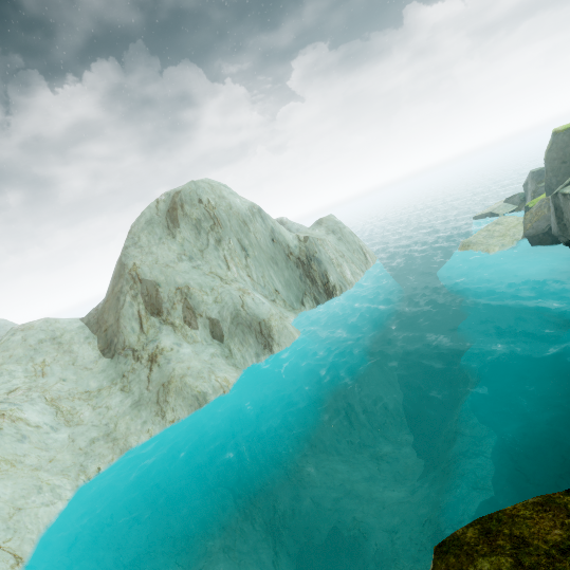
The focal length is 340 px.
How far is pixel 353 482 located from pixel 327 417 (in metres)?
4.53

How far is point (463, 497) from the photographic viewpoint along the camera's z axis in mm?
12361

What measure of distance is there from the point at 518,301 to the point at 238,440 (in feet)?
69.1

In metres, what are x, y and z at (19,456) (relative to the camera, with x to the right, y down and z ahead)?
(-12.24, 7.90, 14.78)

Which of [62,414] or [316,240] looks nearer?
[62,414]

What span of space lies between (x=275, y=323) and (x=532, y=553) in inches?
804

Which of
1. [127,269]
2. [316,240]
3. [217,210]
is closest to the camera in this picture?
[127,269]

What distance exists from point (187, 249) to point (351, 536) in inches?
826

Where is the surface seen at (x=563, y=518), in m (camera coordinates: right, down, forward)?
(2.40, 2.03, 2.90)

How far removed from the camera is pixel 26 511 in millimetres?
12923

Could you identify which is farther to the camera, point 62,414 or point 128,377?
point 128,377

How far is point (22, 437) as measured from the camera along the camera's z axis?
15573mm

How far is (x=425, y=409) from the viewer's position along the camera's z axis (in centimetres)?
2493

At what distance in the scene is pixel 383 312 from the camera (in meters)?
31.8

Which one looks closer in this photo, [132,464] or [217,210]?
[132,464]

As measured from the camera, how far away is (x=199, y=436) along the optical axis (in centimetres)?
1751

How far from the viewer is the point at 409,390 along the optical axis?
26.3 m

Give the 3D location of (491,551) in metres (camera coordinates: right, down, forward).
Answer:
(1.85, 2.40, 2.96)

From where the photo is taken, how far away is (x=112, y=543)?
13.6 metres

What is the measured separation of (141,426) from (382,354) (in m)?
19.2

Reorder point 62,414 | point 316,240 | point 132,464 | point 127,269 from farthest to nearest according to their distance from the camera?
1. point 316,240
2. point 127,269
3. point 62,414
4. point 132,464

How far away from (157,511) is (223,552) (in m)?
3.64

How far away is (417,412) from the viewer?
24847 millimetres
